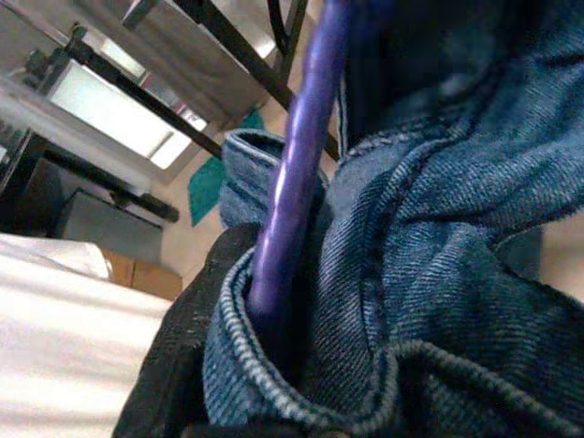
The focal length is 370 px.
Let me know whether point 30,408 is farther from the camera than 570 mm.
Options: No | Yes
No
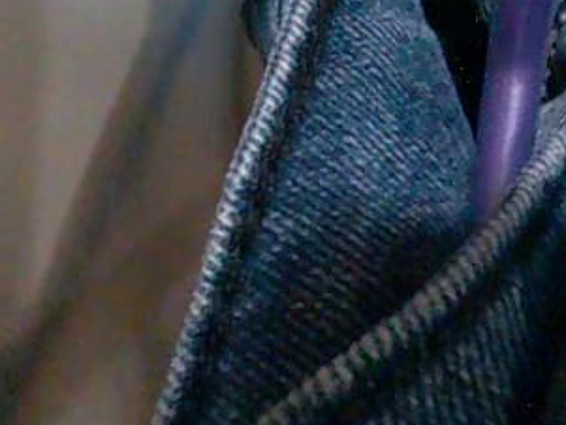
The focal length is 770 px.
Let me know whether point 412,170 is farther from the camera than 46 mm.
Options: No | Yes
Yes
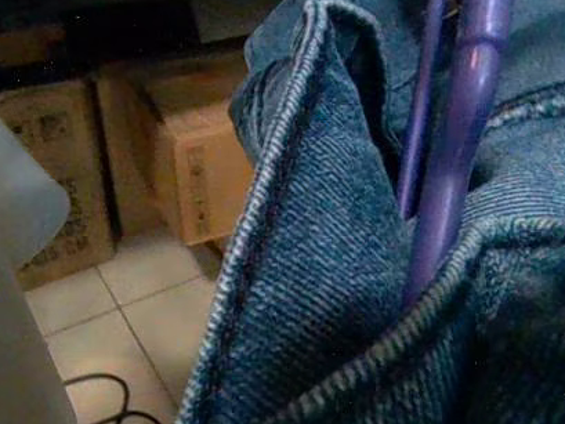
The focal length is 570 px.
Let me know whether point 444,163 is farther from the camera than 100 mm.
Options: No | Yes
No
